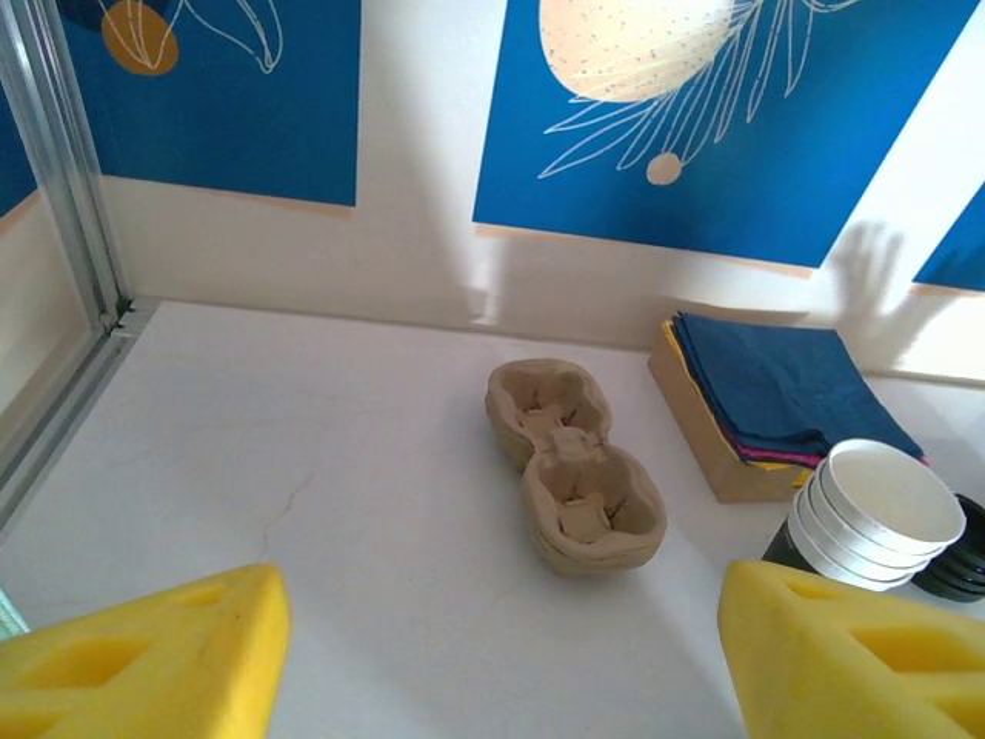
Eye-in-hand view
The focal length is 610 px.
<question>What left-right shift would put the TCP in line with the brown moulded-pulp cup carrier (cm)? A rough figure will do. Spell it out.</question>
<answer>Right: eight centimetres.</answer>
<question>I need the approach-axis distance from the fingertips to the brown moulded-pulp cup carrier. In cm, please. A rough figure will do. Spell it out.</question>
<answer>Thirty-five centimetres.</answer>
